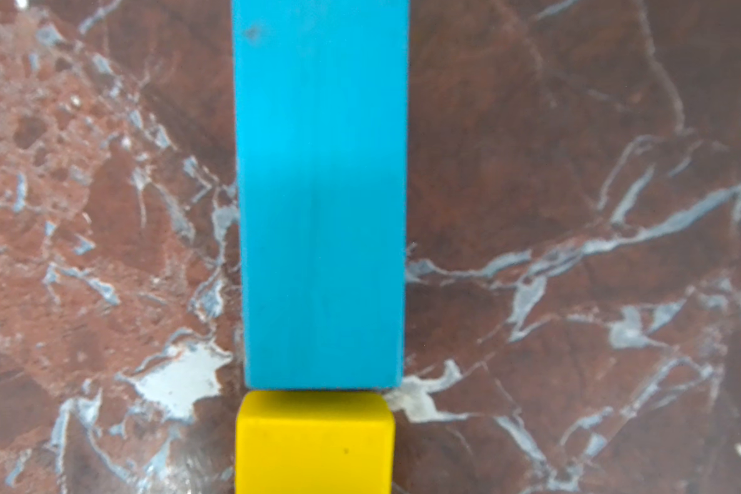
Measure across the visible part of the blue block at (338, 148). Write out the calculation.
Actual span ~ 2.9 cm
Edges: (237, 148), (405, 148)
Apparent span = 405 - 237 = 168 px
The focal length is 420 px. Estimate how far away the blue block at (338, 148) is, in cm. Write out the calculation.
Distance = focal length * actual span / apparent span = 420 * 2.9 / 168 = 7.2 cm
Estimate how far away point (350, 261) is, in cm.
7.4
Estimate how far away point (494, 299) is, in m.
0.09
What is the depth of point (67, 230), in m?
0.09
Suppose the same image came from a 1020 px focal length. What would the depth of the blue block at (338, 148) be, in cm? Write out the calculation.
Distance = focal length * actual span / apparent span = 1020 * 2.9 / 168 = 17.6 cm
